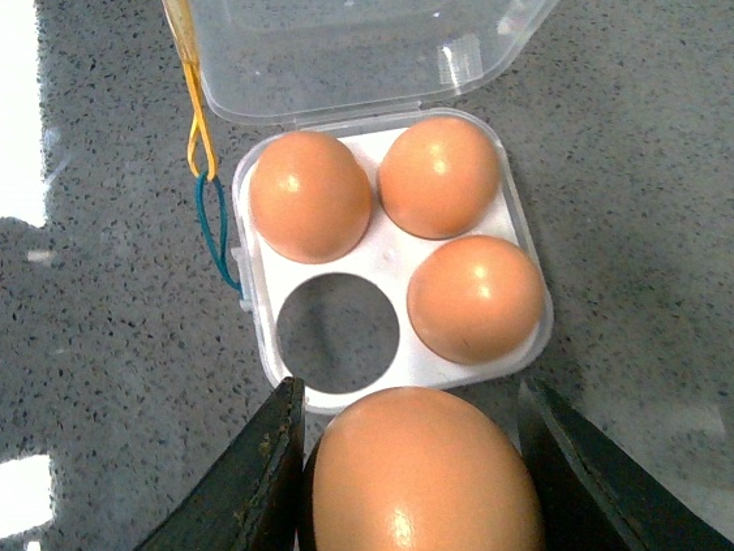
How far does the box at 391,258 lie from the point of view of this shot in cm?

18.3

How much distance separates the camera from the egg at 421,494 in cm?

7.6

Find the distance between the point at 552,526 and the camera. Report lengths in cm.

8.0

The egg at 421,494 from the point at 629,327, distance in cm?

17.7

what is distance of the point at 450,354 to the camera
Report lengths in cm.

16.8

please estimate depth for the point at 629,327
Report lengths in cm.

22.0

Compute the depth of the point at 529,205 in camera coordinates. Report lengths in cm.

23.0

Depth of the point at 715,437 from the viewer in cm?

21.0

